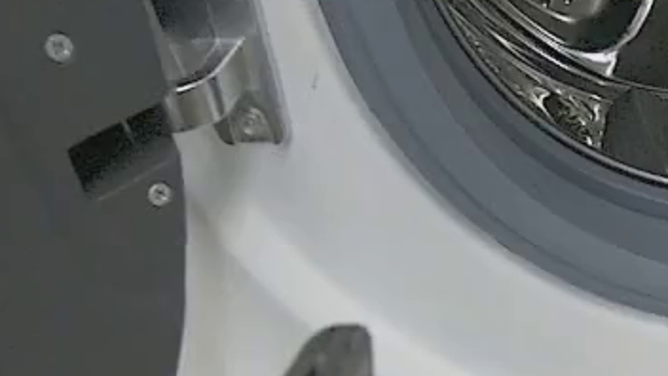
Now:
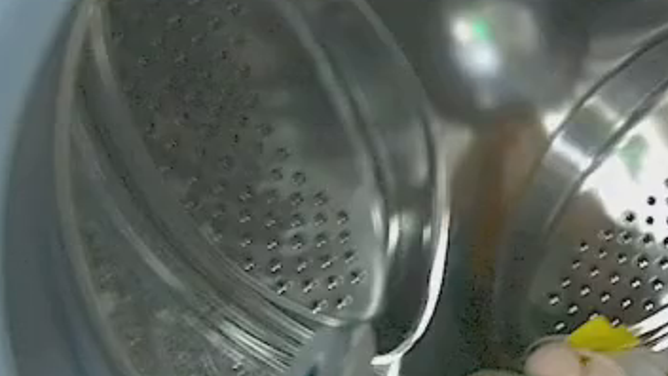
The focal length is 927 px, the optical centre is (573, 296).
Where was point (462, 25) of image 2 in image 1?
out of view
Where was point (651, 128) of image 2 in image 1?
out of view
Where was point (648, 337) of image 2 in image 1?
out of view
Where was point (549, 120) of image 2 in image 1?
out of view
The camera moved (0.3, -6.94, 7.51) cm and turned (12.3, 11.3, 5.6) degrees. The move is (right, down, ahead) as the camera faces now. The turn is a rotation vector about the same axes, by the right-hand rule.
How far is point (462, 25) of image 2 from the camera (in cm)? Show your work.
Same point in image 1: out of view, so can't triangulate
Depth by eye ~ 56.1 cm
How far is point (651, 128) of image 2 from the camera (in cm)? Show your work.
Same point in image 1: out of view, so can't triangulate
Depth by eye ~ 60.4 cm
